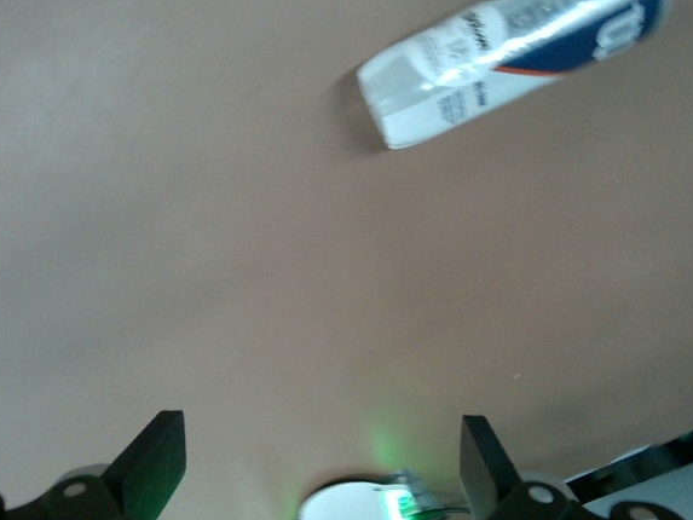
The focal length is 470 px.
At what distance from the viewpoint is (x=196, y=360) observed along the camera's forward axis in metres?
0.52

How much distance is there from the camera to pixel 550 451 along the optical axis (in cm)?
68.3

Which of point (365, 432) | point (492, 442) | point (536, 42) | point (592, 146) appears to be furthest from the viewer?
point (365, 432)

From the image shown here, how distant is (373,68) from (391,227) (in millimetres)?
164

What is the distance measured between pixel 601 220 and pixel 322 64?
1.088 ft

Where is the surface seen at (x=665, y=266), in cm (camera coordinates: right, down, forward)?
(37.1, 0.8, 53.4)

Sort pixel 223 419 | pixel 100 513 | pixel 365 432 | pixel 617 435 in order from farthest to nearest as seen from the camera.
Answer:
pixel 617 435 → pixel 365 432 → pixel 223 419 → pixel 100 513

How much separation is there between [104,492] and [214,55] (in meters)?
0.34

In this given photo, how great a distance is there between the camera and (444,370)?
57.2 centimetres

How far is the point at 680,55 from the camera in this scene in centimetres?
41.3

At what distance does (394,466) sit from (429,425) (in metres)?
0.09

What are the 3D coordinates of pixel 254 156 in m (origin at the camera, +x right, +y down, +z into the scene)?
(-0.080, -0.090, 0.412)

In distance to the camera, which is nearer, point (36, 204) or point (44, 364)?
point (36, 204)

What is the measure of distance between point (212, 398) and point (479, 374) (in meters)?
0.33

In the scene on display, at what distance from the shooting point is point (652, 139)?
451mm

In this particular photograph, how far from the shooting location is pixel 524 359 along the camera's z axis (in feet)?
1.90

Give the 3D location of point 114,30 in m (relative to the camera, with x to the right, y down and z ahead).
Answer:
(-0.173, -0.171, 0.351)

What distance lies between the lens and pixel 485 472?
121 mm

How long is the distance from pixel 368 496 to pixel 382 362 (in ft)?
0.75

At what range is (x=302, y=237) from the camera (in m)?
0.46

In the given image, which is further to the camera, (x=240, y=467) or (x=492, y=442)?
(x=240, y=467)

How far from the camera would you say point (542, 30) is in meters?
0.32

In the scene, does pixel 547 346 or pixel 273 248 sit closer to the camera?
pixel 273 248
